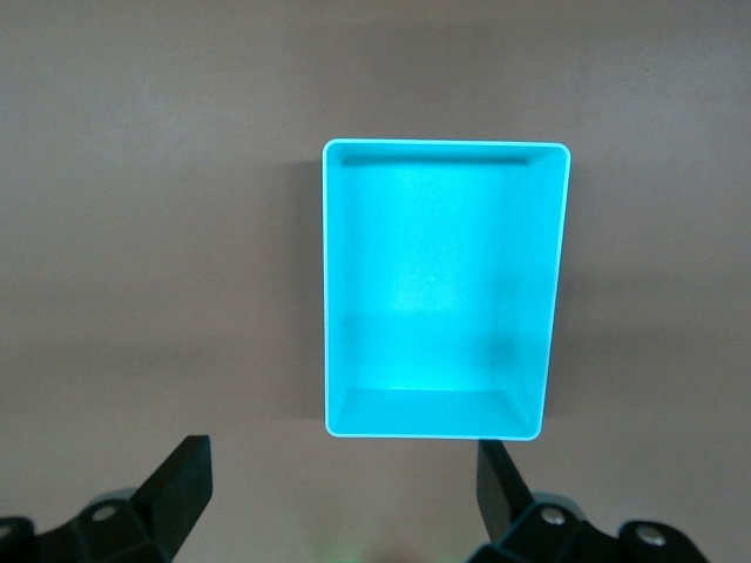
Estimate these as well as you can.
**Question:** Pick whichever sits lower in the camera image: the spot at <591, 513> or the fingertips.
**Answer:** The spot at <591, 513> is lower in the camera image.

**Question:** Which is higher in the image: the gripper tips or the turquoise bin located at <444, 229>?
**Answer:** The turquoise bin located at <444, 229> is higher in the image.

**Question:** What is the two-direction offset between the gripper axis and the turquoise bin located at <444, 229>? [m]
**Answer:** Move 0.091m to the right and 0.080m up.

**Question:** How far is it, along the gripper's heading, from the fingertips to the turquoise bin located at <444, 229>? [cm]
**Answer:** 38.1cm along the approach axis.

